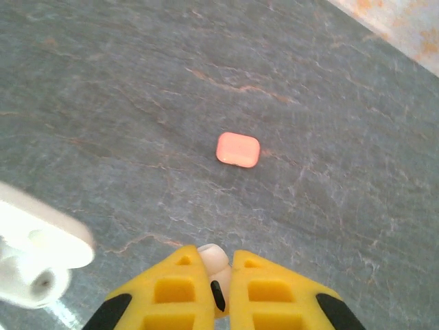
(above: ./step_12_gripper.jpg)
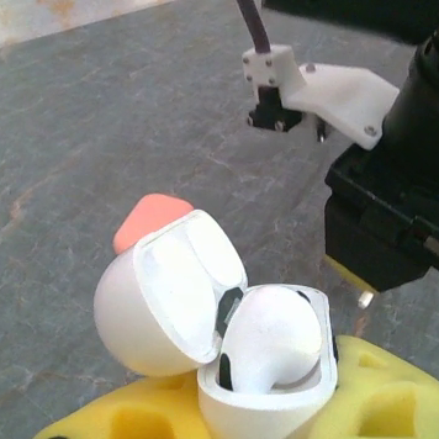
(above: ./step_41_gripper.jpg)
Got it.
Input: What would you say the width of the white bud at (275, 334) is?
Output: 1.5 cm.
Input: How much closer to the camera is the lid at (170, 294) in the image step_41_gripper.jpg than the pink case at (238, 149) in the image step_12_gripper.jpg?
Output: 30.0 cm.
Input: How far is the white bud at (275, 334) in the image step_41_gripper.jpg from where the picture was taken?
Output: 7.1 cm.
